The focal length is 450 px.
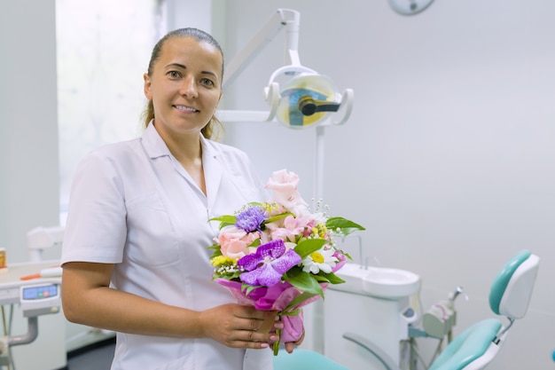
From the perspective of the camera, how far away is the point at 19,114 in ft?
7.76

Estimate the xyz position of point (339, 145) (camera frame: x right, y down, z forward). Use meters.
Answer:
(0.37, -0.24, 2.70)

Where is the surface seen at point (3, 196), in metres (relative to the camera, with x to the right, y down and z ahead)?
(-1.43, 0.06, 2.36)

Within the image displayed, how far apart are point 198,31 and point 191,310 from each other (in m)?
0.62

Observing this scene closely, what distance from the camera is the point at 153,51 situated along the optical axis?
1047 millimetres

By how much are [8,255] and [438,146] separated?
231 centimetres

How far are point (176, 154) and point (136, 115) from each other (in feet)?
7.92

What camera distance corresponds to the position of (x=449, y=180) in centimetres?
227

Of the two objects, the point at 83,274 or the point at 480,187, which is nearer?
the point at 83,274

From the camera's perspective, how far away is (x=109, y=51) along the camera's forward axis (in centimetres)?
307

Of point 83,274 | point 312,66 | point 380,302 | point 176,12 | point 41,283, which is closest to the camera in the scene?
point 83,274

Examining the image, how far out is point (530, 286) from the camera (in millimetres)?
1334

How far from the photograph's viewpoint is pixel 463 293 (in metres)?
2.22

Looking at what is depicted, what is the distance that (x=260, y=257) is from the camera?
78 centimetres

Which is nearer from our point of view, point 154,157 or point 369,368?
point 154,157

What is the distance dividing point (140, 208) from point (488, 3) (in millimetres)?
1975

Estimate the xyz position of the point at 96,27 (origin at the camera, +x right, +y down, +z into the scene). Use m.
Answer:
(-1.20, -1.04, 2.98)

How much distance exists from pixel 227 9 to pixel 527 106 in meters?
2.26

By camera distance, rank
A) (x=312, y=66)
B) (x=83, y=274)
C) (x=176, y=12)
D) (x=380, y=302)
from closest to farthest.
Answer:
(x=83, y=274) → (x=380, y=302) → (x=312, y=66) → (x=176, y=12)

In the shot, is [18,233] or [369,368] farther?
[18,233]

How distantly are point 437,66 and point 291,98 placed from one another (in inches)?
40.1

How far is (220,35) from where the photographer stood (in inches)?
134

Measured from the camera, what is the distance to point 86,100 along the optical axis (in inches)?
117
